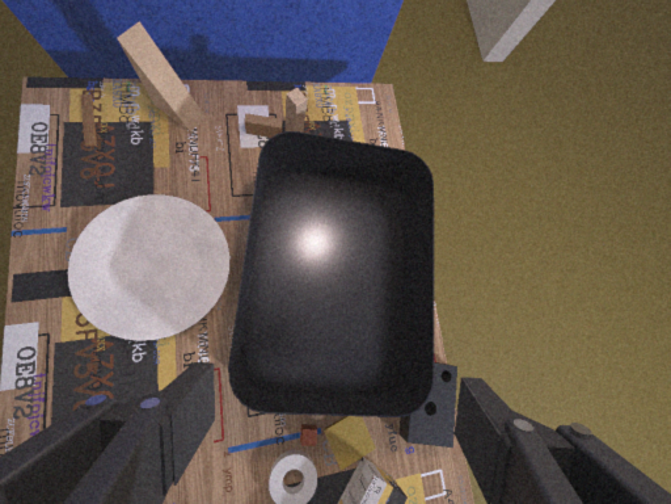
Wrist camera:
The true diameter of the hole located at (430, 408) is 0.021 meters.
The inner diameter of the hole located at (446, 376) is 0.019 meters.
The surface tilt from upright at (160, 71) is 30 deg.
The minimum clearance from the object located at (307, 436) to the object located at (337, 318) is 0.043 meters.
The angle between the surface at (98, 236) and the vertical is 76 deg.
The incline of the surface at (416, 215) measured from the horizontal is 90 deg.
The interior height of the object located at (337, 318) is 0.115 meters.
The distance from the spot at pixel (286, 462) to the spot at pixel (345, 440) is 0.094 meters.
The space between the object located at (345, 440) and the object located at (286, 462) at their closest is 0.033 meters.
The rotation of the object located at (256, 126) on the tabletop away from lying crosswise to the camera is 4 deg.
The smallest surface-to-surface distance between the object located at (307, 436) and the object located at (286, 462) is 0.014 meters.
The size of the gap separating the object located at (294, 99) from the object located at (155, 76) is 0.143 meters.
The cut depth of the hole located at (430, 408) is 0.019 meters.
